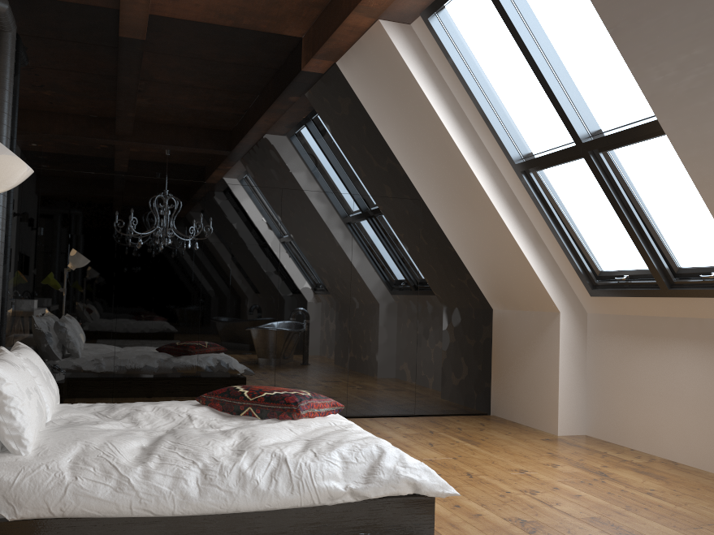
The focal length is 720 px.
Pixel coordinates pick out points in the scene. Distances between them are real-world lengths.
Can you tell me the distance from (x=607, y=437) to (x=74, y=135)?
4866mm

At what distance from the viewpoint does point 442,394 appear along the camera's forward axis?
6.73 metres

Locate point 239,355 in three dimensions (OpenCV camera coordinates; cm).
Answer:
(-100, 75, 612)

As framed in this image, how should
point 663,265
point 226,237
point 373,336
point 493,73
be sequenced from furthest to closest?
point 373,336, point 226,237, point 493,73, point 663,265

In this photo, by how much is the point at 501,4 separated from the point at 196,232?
3036 millimetres

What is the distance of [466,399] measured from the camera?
6.81 metres

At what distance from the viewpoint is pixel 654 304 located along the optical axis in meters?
5.16

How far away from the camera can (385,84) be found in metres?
5.99

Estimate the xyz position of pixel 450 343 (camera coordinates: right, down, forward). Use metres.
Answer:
(0.88, 0.71, 6.77)

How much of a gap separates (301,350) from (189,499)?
3493 millimetres

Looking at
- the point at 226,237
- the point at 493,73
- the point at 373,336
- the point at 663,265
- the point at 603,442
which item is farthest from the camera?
the point at 373,336

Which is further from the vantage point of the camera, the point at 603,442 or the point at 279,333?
the point at 279,333

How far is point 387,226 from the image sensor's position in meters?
6.60

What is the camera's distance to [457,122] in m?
5.64

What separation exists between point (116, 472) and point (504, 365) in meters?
4.52

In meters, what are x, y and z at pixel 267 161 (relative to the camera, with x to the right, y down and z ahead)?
(-0.78, -0.92, 6.26)

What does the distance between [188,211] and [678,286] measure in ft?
12.5

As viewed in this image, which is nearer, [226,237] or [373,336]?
[226,237]

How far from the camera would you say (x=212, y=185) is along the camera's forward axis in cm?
610

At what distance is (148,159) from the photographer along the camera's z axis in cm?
593

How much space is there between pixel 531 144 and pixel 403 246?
68.4 inches

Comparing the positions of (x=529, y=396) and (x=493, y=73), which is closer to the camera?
(x=493, y=73)

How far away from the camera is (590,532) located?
335cm
